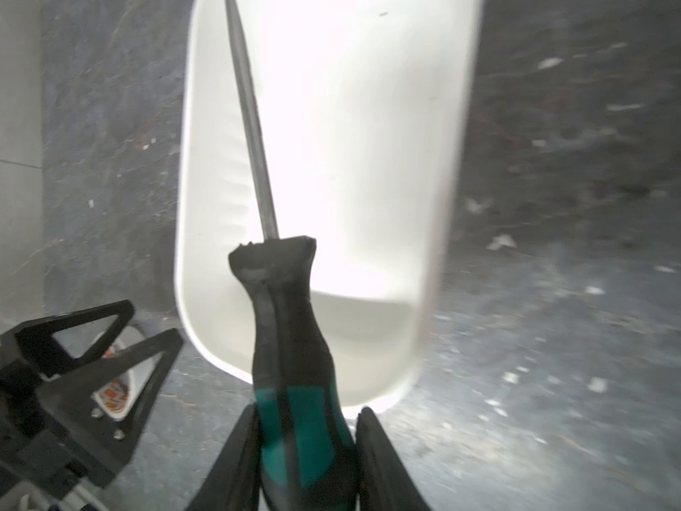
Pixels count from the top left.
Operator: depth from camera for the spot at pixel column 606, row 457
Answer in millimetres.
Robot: 161 mm
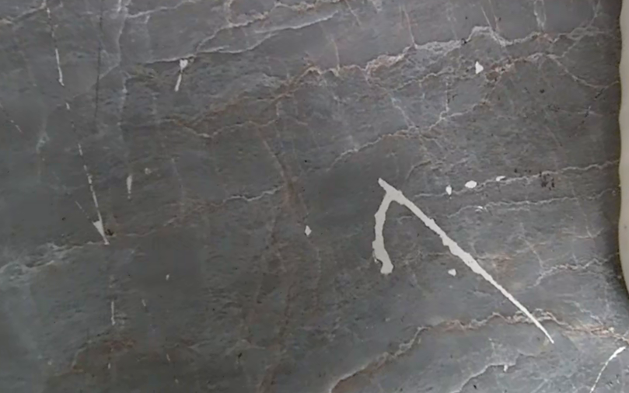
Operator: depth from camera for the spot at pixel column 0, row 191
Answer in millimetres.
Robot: 143 mm
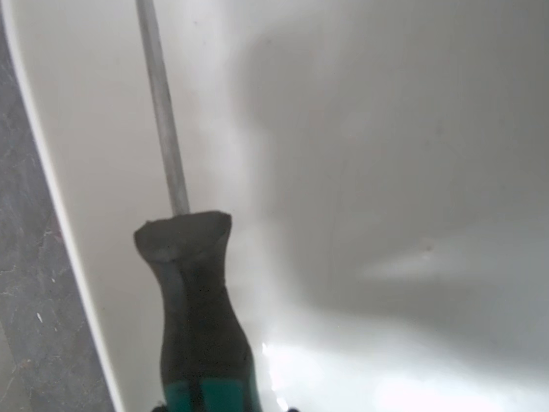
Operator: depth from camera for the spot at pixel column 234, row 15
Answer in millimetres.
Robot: 115 mm
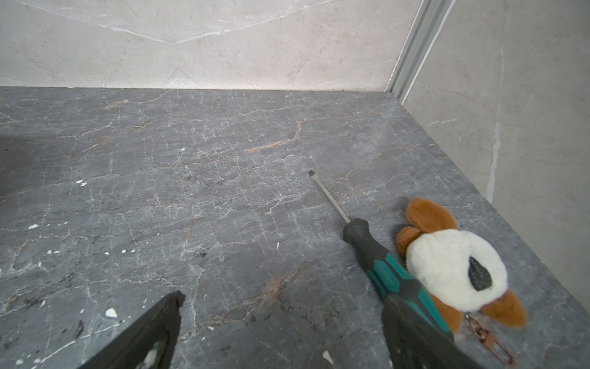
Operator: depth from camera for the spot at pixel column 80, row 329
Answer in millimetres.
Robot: 147 mm
